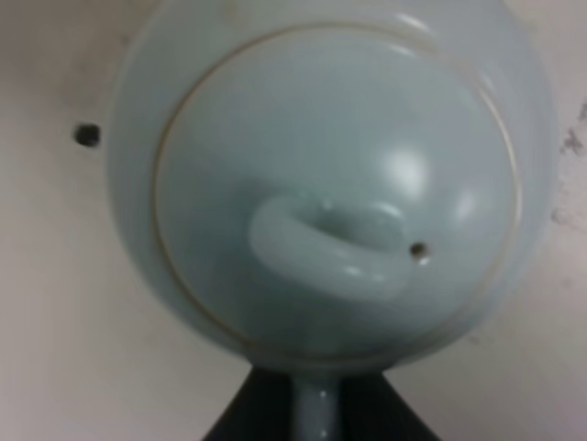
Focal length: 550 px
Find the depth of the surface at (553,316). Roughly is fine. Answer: ~0.23m
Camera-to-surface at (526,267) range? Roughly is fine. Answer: ~0.21m
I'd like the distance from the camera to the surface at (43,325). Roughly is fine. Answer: ~0.26m
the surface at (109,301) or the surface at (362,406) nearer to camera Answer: The surface at (362,406)
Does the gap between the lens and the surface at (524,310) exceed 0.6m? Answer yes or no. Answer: No
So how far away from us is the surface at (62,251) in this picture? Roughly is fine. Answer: ~0.24m
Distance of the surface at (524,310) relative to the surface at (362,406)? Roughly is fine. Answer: ~0.16m
